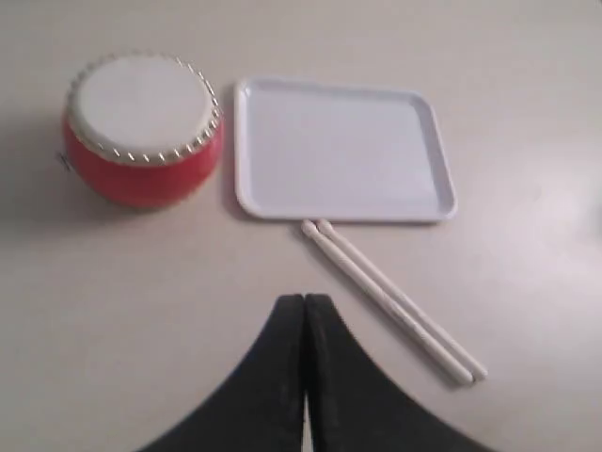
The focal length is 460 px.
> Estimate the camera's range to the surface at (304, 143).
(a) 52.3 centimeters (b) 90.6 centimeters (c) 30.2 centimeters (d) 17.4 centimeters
a
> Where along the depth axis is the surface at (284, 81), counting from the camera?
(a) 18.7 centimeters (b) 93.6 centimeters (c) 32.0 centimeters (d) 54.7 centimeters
d
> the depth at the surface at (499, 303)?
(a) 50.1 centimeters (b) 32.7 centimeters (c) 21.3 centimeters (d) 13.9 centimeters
a
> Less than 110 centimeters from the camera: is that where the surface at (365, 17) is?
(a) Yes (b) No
a
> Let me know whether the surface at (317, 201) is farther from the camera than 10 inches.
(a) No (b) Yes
b
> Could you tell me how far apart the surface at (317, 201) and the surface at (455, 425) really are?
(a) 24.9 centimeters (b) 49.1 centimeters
a
